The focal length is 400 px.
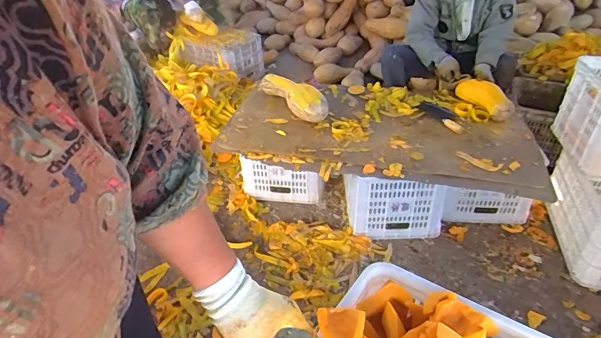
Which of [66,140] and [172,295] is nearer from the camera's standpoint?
[66,140]

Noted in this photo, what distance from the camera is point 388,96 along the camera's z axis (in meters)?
1.78

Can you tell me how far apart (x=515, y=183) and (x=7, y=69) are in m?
1.38

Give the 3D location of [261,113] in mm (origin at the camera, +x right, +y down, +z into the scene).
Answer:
(-168, -238, 1713)

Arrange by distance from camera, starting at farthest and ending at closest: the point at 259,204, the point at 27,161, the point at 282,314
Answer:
the point at 259,204 > the point at 282,314 > the point at 27,161

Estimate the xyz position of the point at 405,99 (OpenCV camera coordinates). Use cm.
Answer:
(46.2, -30.8, 174.9)

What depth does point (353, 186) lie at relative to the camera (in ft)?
4.62

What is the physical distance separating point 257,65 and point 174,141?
2.48 metres

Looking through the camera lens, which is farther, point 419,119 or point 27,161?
point 419,119

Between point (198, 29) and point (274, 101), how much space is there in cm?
104.5

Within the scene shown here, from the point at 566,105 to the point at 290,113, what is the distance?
1.03 meters

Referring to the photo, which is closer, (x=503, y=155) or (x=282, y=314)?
(x=282, y=314)

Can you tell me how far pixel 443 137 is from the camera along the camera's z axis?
1507 mm

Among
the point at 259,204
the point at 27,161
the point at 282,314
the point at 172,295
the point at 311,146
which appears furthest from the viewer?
the point at 259,204

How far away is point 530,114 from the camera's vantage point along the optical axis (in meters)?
1.69

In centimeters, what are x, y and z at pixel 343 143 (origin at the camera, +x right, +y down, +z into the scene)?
(16.6, -9.7, 151.0)

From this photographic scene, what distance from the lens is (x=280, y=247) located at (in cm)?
151.1

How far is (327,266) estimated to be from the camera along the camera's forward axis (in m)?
1.42

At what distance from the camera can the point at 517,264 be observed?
1364 millimetres

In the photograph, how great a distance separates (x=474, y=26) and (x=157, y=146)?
6.024ft

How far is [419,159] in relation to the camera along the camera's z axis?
1.38 m

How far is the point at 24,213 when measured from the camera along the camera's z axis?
0.586ft

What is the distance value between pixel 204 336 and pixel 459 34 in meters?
1.67
